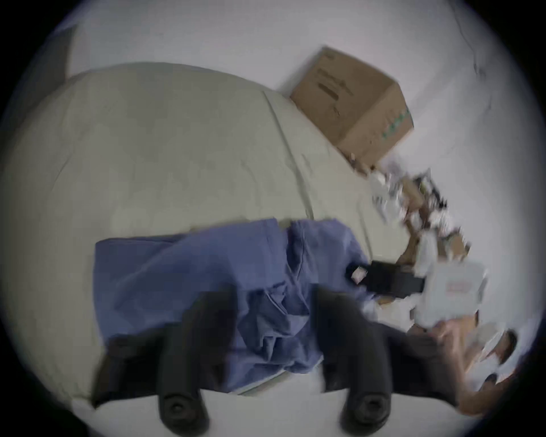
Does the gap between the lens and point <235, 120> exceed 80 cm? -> No.
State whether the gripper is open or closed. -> Open
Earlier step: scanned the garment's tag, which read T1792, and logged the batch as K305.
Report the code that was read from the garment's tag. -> The garment's tag read T1792.
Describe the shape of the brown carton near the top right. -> Box-shaped, with rectangular sides
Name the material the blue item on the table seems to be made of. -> Soft fabric
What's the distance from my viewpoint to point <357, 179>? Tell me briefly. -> Depth: 73.7 cm.
